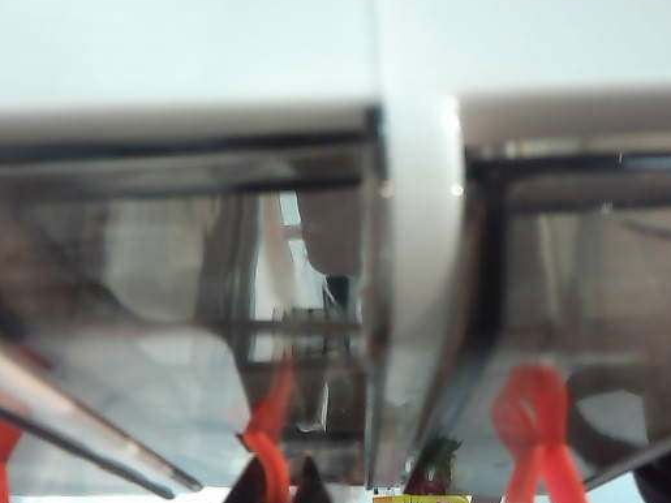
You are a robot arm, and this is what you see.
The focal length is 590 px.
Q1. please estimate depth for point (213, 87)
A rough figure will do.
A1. around 0.07 metres

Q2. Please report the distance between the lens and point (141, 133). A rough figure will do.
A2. around 0.07 metres

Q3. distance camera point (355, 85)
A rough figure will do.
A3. around 0.07 metres

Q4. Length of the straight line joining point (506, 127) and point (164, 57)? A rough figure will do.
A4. around 0.04 metres

